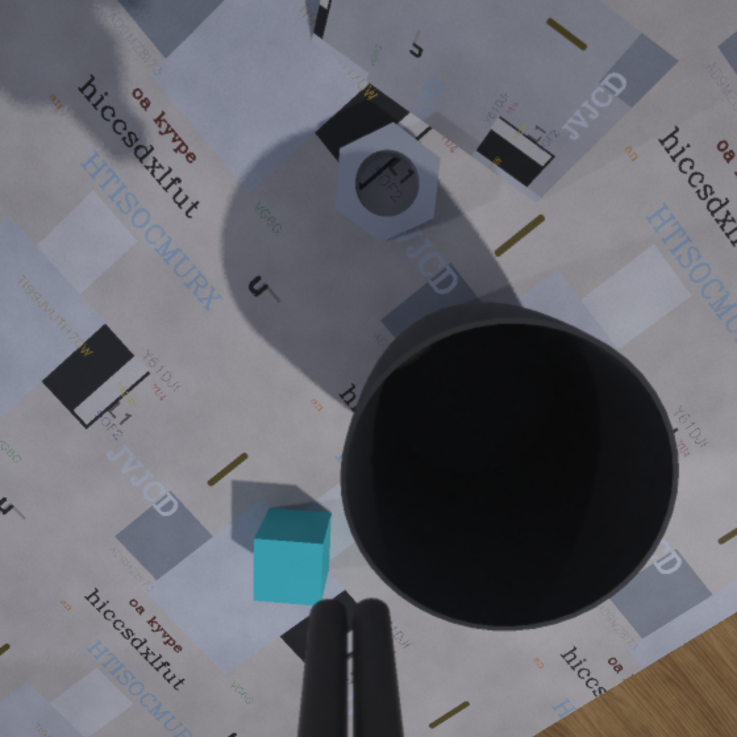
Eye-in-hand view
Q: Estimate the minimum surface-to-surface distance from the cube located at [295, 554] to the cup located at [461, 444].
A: Roughly 4 cm
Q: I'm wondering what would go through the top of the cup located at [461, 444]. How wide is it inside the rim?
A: Roughly 9 cm
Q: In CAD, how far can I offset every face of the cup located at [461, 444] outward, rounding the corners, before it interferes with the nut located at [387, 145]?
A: Roughly 3 cm
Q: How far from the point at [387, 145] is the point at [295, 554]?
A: Roughly 17 cm
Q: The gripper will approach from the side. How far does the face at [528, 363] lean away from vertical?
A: Roughly 90°
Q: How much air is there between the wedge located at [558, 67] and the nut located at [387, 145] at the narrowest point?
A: Roughly 1 cm
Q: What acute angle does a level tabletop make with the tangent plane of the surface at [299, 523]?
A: Roughly 90°
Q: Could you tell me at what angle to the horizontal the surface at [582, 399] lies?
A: Roughly 82°
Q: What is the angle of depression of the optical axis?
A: Roughly 77°
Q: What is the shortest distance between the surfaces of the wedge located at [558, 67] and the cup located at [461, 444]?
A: Roughly 5 cm
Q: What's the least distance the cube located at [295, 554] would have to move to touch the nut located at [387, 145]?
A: Roughly 13 cm
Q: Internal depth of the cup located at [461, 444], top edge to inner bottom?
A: Roughly 10 cm
